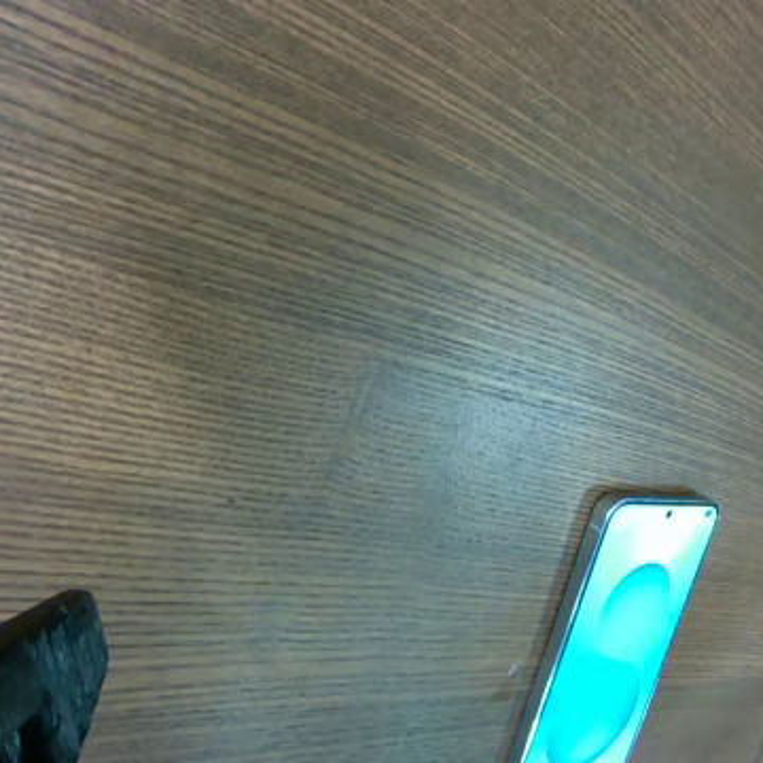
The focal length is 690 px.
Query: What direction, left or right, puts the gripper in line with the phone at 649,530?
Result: Should be right.
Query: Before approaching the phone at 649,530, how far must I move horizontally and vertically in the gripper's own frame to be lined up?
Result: The gripper should go 0.077 m right and 0.088 m down.
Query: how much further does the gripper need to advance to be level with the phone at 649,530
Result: That'd be 0.133 m.
